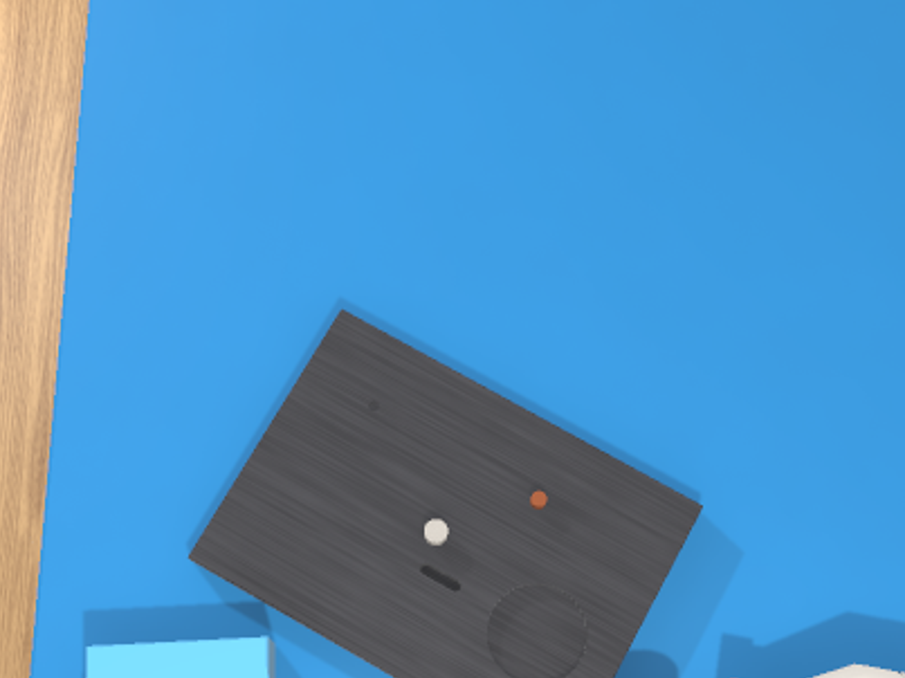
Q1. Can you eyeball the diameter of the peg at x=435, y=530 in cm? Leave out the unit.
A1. 1

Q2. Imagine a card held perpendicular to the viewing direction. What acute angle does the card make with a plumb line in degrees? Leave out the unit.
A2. 73

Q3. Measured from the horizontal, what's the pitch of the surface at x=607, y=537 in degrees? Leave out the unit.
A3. 0

